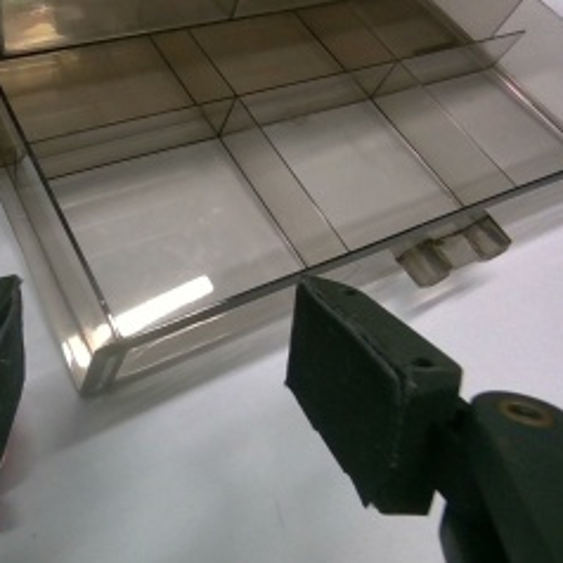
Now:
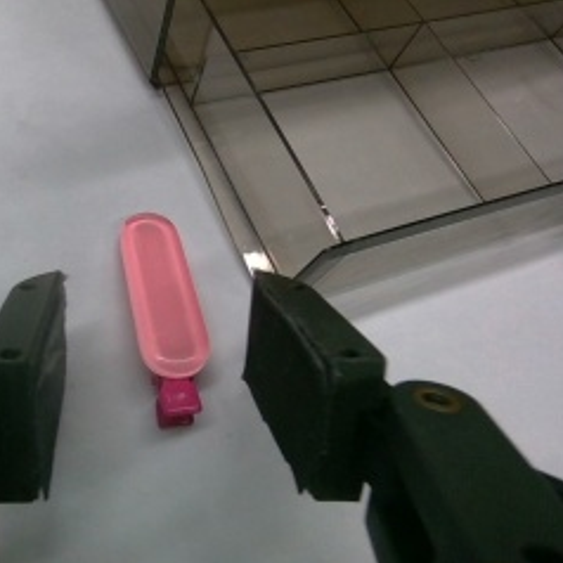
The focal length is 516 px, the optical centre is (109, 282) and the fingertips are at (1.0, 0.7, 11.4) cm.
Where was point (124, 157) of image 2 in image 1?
out of view
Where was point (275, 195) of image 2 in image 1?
[80, 282]
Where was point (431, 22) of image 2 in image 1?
[245, 96]
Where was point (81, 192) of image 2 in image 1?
out of view
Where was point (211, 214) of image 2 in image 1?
[33, 299]
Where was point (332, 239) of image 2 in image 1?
[107, 337]
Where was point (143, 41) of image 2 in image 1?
out of view
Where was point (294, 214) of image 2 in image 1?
[91, 305]
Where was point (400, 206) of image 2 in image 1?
[226, 276]
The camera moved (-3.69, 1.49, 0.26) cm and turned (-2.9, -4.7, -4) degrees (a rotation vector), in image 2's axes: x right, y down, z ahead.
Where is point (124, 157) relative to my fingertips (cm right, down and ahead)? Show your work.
In image 1: out of view, so can't triangulate
Depth by eye ~ 14.5 cm
Right of the camera = (x - centre x) * depth / focal length = (124 - 109) * 14.5 / 516 = 0.4 cm
Down from the camera = (y - centre y) * depth / focal length = (157 - 282) * 14.5 / 516 = -3.5 cm
Offset = (right, down, depth) - fingertips = (0.4, -3.5, 14.5) - (1.0, 0.7, 11.4) = (-0.6, -4.2, 3.1) cm
Is that point where the fingertips would close? no
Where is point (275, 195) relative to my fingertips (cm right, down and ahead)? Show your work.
In image 1: (80, 282)
Lens distortion: small
Corrected for the turn = (80, 282) rotated by (2.9, 4.7, 4) degrees = (123, 255)
Shift in x = 123 - 275 = -152 px
Pixels from centre = 123 - 109 = 14 px
Depth = (focal length * move right - pixels from centre * move ahead) / shift = (516 * (-3.69) - 14 * 0.26) / (-152) = (-1904.04 - 3.64) / (-152) = -1907.68 / (-152) = 12.6 cm
Right of the camera = (x - centre x) * depth / focal length = (275 - 109) * 12.6 / 516 = 4.1 cm
Down from the camera = (y - centre y) * depth / focal length = (195 - 282) * 12.6 / 516 = -2.1 cm
Offset = (right, down, depth) - fingertips = (4.1, -2.1, 12.6) - (1.0, 0.7, 11.4) = (3.1, -2.8, 1.2) cm
Is that point where the fingertips would close? no
